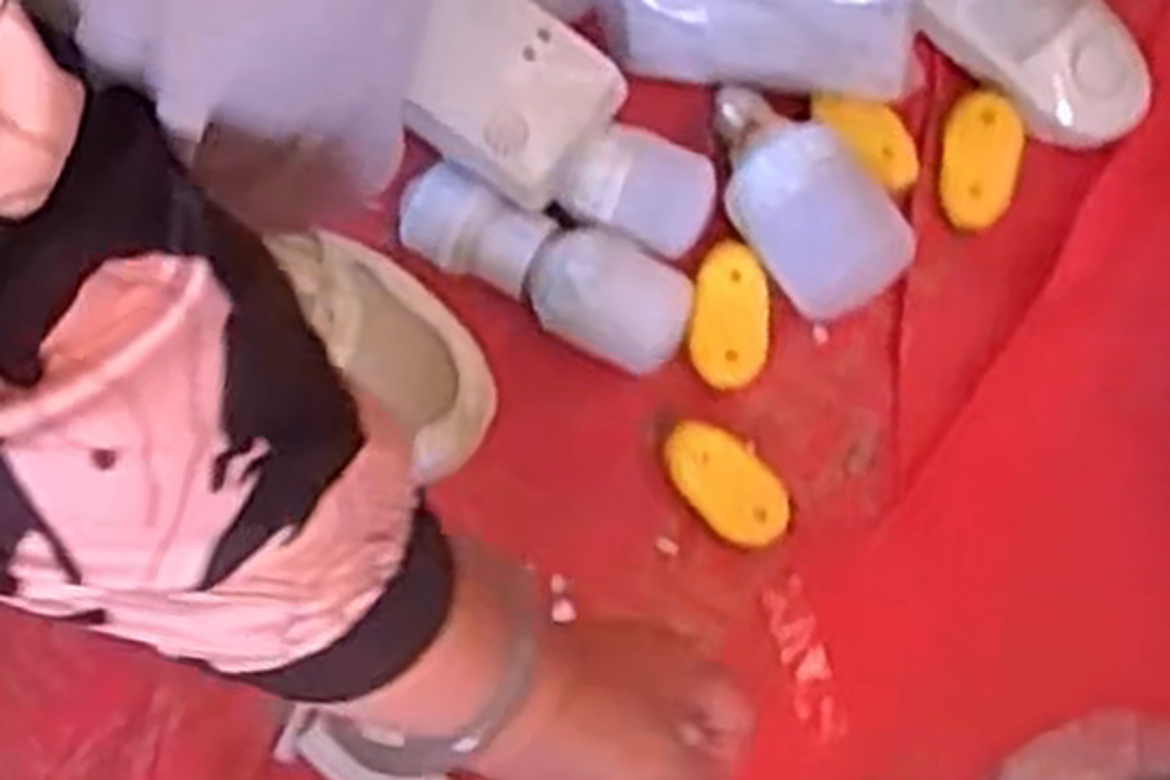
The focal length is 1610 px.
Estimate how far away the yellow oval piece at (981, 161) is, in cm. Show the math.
Edge pixels: (992, 90), (966, 231)
Actual size: about 6.3 cm
Size in the image = sqrt((992 - 966)^2 + (231 - 90)^2) = 143 px
Depth = focal length * actual size / size in the image = 1610 * 6.3 / 143 = 70.9 cm
